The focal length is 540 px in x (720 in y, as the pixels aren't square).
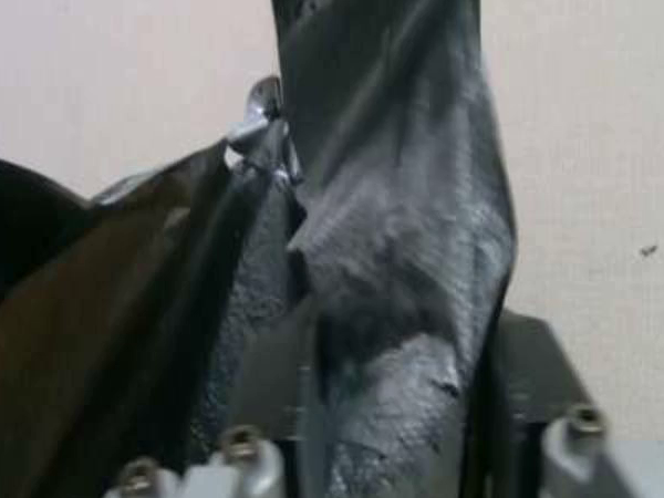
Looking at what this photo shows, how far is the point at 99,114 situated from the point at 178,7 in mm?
86

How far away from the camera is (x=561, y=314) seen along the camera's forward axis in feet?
0.650

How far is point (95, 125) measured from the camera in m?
0.369

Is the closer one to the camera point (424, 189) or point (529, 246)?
point (424, 189)

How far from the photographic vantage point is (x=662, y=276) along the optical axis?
7.08 inches

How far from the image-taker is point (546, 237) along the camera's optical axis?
202 mm

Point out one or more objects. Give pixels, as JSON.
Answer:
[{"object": "film", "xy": [394, 240]}]

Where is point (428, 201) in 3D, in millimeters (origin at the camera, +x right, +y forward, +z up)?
(19, 104, 7)

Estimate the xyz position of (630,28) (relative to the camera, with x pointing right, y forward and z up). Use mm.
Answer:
(106, 188, 59)

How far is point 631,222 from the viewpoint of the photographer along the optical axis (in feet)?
0.611

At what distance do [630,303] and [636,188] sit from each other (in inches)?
1.20

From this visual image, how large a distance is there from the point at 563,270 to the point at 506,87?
59mm

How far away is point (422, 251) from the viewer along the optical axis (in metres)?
0.103

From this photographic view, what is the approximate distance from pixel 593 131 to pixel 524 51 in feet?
0.119

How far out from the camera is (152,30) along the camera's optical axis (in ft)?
1.114

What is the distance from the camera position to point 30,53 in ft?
1.398
